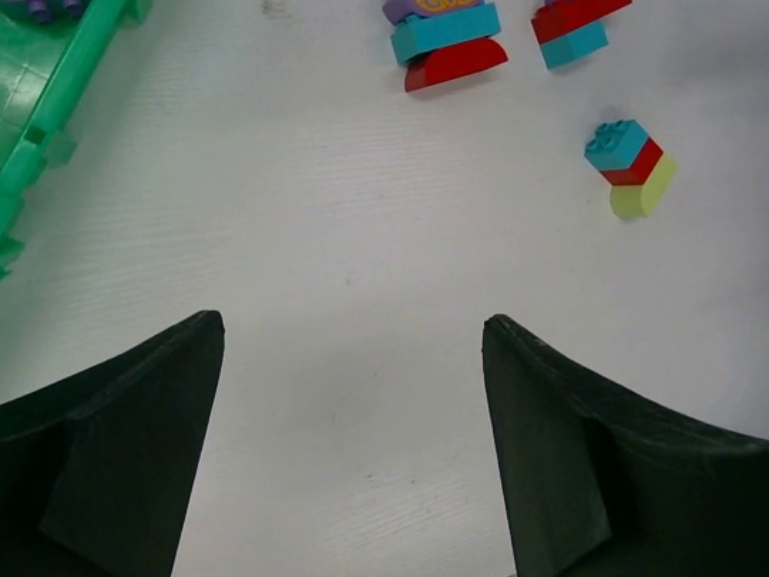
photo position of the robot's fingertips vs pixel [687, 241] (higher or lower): lower
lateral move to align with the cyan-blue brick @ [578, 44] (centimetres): right by 15
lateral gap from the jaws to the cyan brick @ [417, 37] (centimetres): right by 3
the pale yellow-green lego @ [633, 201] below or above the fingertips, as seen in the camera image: above
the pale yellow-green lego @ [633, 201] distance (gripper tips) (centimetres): 34
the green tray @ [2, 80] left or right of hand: left
